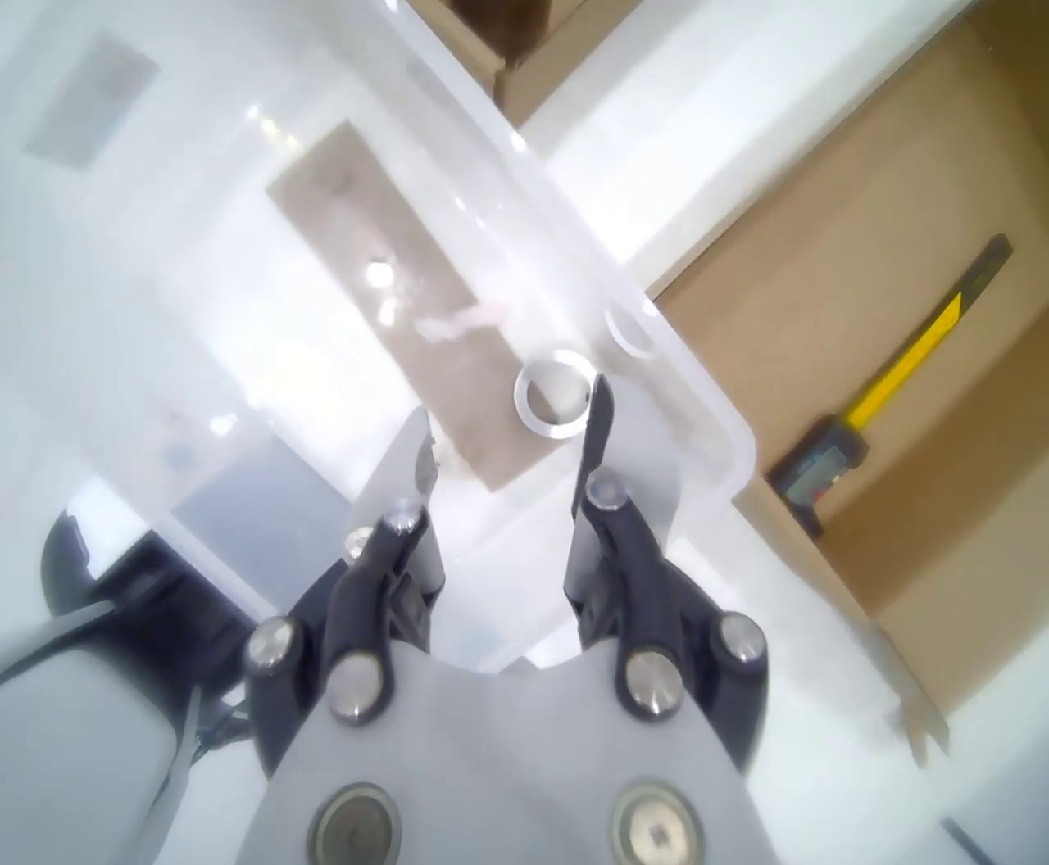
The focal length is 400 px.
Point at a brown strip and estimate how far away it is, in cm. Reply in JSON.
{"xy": [392, 244], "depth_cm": 21.8}
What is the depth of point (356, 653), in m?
0.061
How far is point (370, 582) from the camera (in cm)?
7.4
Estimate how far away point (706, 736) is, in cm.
5.1
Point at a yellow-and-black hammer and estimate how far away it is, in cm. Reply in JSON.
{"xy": [903, 369], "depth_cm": 22.9}
